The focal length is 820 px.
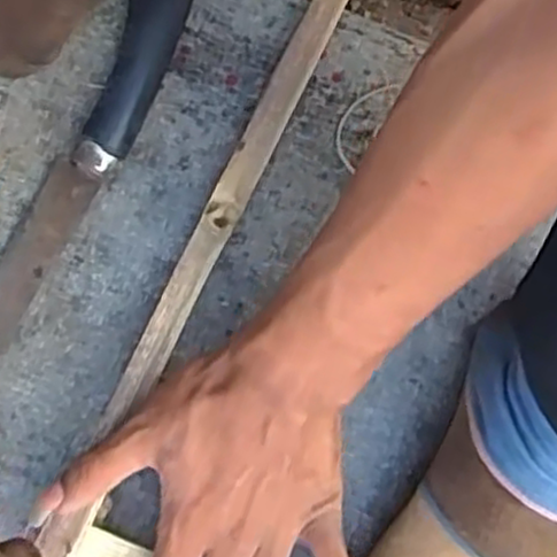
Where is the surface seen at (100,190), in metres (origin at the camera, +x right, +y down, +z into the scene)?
(-0.097, -0.048, 0.436)

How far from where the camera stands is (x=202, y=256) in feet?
1.360

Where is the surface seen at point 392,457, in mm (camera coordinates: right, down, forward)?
(57, 91, 431)

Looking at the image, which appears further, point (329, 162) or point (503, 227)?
point (329, 162)

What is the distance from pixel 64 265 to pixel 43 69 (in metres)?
0.112

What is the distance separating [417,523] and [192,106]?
241 millimetres

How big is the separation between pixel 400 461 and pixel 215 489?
4.31 inches

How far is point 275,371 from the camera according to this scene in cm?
34.7

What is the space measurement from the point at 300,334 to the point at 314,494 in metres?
0.091

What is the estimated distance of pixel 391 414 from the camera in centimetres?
43.4

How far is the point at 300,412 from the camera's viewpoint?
362 millimetres

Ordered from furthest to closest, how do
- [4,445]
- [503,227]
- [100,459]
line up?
[4,445]
[100,459]
[503,227]

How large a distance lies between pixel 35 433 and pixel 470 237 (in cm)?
25.2

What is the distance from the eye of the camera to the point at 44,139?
44.0cm

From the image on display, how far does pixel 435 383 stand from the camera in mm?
432

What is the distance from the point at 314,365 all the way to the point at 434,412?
11.2 cm

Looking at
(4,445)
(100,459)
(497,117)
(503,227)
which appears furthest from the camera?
(4,445)

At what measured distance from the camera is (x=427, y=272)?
308mm

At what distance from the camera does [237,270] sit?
438mm

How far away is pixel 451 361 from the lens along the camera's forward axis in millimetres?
433

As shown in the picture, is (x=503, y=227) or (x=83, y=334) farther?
(x=83, y=334)

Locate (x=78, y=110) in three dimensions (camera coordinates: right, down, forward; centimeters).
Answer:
(-11.1, -9.3, 44.2)
